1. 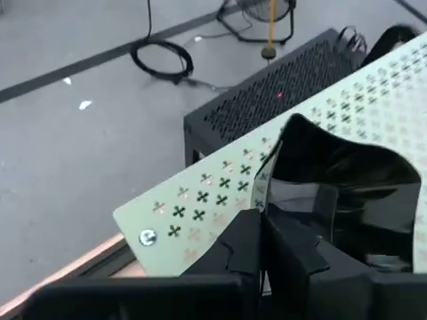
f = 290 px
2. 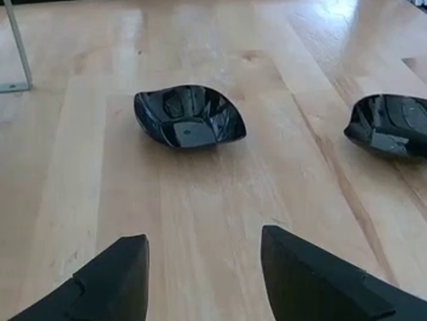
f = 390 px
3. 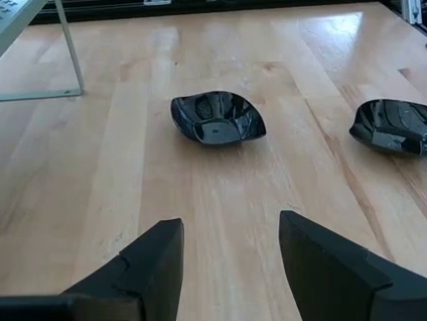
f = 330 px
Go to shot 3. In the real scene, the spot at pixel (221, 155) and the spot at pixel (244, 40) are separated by 26.5 cm, point to point.
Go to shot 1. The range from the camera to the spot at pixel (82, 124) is 136.7 cm.
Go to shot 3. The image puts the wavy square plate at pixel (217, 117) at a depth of 34.6 cm.
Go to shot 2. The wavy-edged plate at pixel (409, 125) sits 32.8 cm from the camera.
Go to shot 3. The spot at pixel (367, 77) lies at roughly 43.1 cm from the camera.
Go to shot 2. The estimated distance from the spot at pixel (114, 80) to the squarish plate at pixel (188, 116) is 12.1 cm.
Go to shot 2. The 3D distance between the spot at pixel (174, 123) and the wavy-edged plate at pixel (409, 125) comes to 19.0 cm.
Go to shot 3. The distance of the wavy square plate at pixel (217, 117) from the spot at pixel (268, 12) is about 34.4 cm.
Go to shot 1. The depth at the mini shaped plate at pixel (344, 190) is 13.3 cm.
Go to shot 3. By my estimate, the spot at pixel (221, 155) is 32.6 cm from the camera.
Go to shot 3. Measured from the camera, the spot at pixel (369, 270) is 6.6 cm away.
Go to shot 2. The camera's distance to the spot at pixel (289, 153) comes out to 33.7 cm.
